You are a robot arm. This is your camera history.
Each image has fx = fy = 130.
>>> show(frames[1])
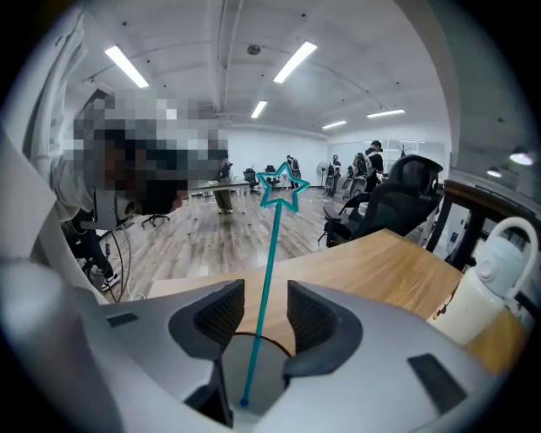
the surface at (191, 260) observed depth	4.5ft
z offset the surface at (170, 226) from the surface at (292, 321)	6.9ft
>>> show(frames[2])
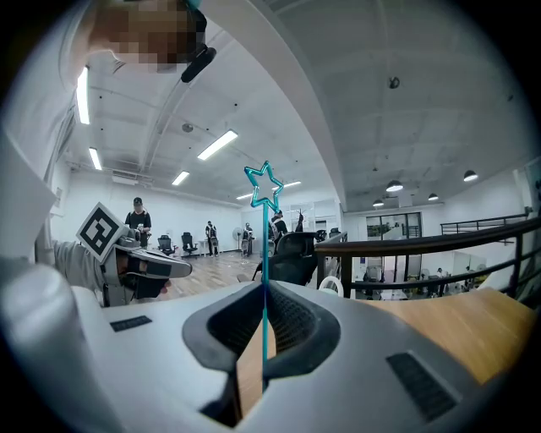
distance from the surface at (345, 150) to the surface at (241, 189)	15.3ft
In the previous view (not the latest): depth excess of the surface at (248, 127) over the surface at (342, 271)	13.6ft
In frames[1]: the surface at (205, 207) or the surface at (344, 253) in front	the surface at (344, 253)
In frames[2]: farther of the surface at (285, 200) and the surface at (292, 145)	the surface at (285, 200)
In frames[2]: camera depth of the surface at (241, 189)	20.0ft
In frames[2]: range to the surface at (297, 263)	2.8ft
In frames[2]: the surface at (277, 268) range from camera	2.6ft
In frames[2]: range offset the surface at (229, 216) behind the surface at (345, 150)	8.9ft
